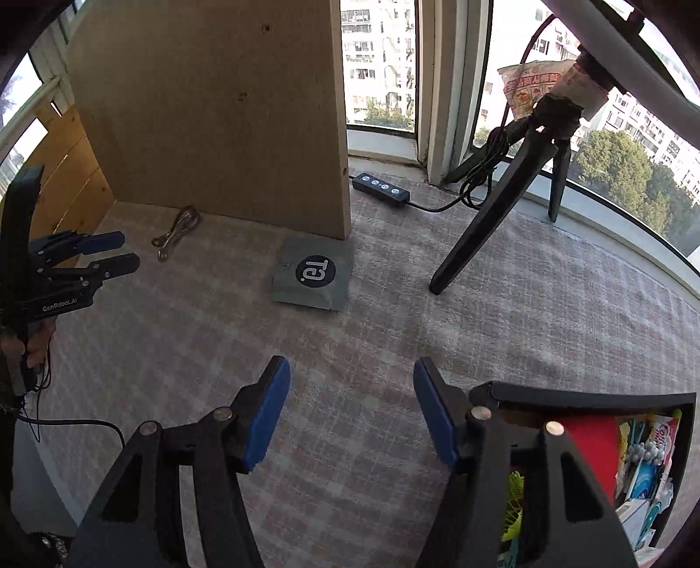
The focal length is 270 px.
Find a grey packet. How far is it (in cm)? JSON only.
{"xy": [314, 267], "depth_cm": 25.0}
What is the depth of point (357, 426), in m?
0.189
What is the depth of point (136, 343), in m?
0.239
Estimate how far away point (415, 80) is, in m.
0.225
